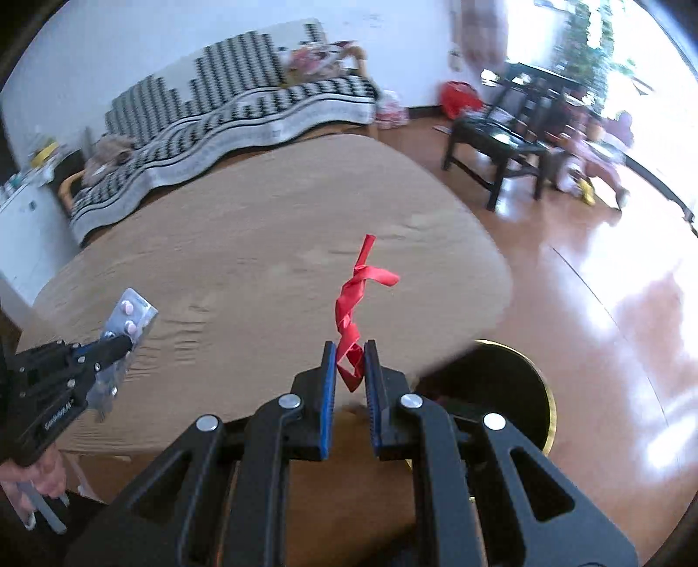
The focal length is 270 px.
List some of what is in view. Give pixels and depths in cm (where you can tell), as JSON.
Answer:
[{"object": "dark chair", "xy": [501, 139], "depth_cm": 87.1}, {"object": "black-and-white patterned sofa", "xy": [227, 114], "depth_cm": 89.7}, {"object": "glossy wooden floor", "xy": [611, 271]}, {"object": "twisted red ribbon", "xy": [356, 300], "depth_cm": 13.9}, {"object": "red bag", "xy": [458, 98], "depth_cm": 164.5}]

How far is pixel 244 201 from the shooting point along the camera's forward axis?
1.276ft

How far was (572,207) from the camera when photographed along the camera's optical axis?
96.4 cm

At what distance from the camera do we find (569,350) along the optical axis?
571mm

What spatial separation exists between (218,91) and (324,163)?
1337 millimetres

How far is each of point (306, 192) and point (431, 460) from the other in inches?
14.75

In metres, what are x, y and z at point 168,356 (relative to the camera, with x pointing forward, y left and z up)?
(0.223, 0.186, -0.072)

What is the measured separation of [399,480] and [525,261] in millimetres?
793

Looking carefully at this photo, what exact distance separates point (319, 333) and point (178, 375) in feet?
0.483

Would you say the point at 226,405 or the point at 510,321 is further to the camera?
the point at 510,321

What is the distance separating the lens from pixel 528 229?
89.3 cm

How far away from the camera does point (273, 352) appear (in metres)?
0.216

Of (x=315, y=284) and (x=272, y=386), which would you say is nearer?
(x=272, y=386)

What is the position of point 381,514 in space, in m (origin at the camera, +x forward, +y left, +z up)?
(0.421, -0.070, -0.495)

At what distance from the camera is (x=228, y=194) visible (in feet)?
1.363

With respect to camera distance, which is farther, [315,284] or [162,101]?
[162,101]

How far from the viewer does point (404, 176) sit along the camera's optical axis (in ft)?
1.202

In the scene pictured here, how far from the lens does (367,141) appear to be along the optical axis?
47.5cm
